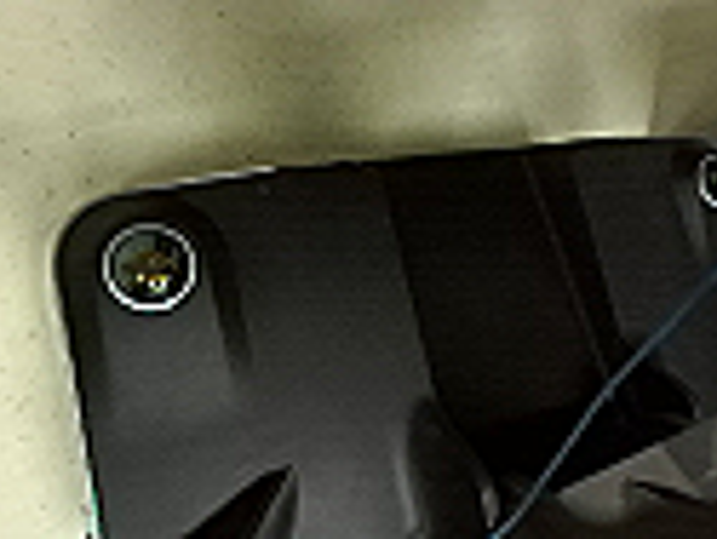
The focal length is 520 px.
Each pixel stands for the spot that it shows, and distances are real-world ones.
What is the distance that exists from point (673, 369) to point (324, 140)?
0.487 metres

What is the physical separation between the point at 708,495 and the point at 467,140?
63.3cm

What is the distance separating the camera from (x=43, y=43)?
597 millimetres

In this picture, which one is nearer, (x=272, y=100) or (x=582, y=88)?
(x=272, y=100)

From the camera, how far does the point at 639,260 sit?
47.9cm

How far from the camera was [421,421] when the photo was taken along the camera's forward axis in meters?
0.371

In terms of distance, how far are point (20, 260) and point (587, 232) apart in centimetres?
58.2

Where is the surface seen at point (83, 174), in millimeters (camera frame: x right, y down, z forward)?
(-311, -107, 598)

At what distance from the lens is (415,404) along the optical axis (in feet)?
1.225

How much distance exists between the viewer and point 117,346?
328 mm

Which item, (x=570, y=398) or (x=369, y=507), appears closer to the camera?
(x=369, y=507)

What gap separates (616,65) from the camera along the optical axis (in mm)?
909

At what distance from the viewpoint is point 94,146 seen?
1.984ft

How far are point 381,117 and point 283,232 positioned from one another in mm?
418

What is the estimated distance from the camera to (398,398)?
1.218 ft

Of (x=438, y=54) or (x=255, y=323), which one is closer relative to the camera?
(x=255, y=323)

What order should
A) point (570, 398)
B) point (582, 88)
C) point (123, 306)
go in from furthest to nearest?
point (582, 88) > point (570, 398) > point (123, 306)

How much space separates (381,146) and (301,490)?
50.6cm

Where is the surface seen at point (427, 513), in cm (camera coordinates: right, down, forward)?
(4.8, 16.9, 35.8)

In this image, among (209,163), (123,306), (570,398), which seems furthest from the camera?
(209,163)

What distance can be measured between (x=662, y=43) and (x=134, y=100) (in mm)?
926

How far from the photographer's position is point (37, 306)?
57.1cm

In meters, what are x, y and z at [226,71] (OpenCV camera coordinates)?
(-0.166, -0.251, 0.663)
